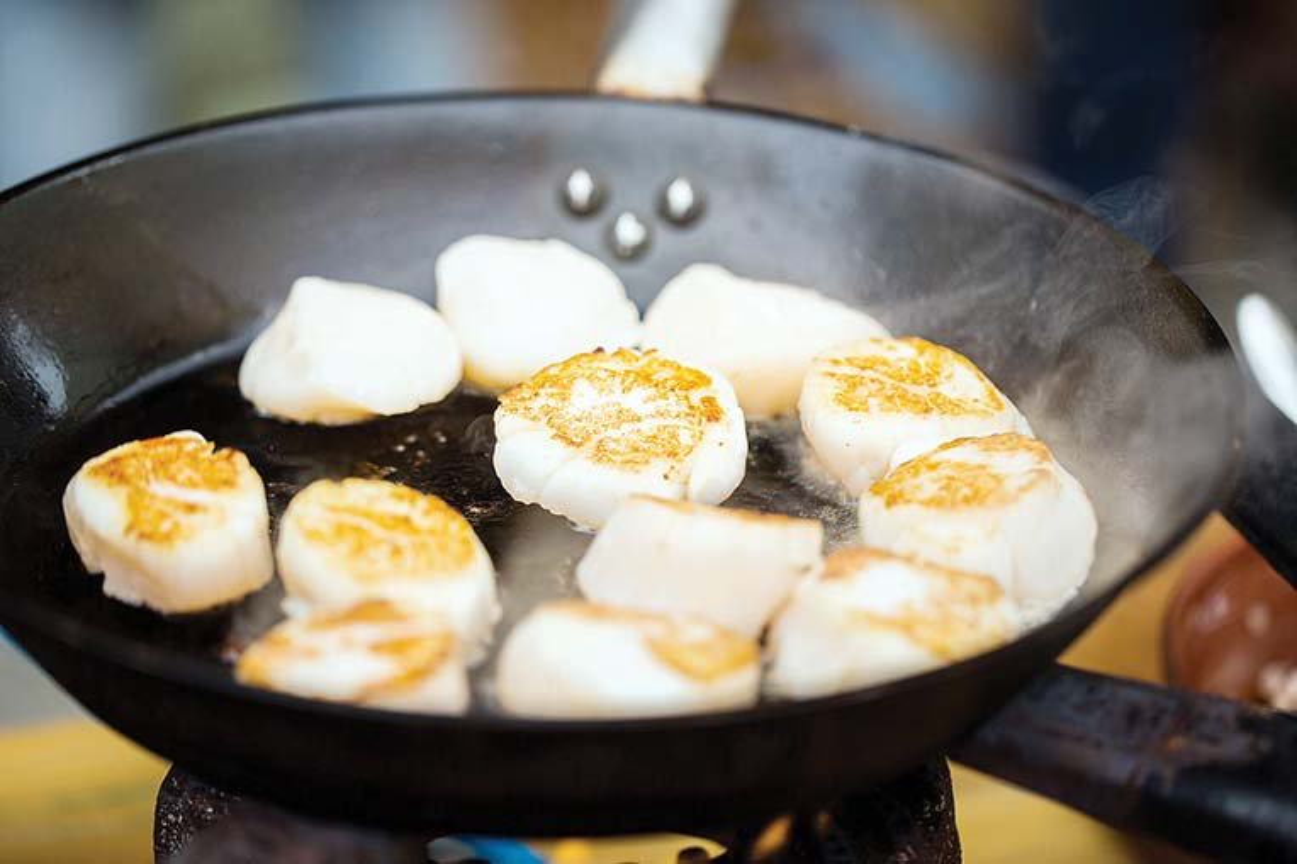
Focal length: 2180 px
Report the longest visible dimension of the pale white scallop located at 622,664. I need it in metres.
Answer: 0.045 metres, roughly.
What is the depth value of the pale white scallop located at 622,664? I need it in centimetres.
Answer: I'd say 37.6 centimetres.
